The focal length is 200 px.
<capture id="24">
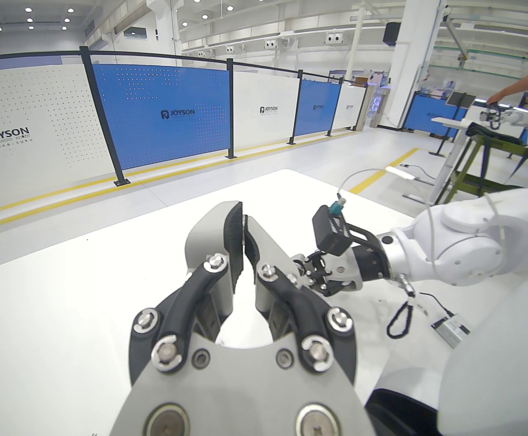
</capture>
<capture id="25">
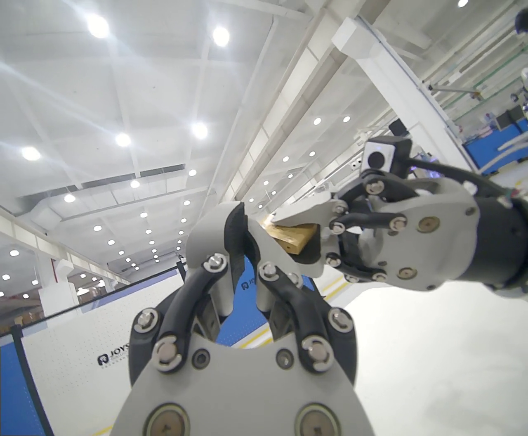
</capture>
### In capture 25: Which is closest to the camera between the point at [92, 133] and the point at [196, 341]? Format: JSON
{"value": "point at [196, 341]"}

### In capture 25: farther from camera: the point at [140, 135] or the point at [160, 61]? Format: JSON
{"value": "point at [140, 135]"}

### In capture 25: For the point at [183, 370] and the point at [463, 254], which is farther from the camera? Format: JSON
{"value": "point at [463, 254]"}

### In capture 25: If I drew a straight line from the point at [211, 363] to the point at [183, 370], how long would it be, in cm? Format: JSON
{"value_cm": 0.9}

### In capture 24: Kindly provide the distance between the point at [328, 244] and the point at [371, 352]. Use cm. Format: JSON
{"value_cm": 19.6}

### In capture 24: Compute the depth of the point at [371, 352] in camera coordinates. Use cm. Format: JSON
{"value_cm": 28.4}

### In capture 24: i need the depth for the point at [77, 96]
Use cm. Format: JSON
{"value_cm": 148.5}

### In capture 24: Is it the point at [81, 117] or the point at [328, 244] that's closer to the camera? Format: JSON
{"value": "point at [328, 244]"}

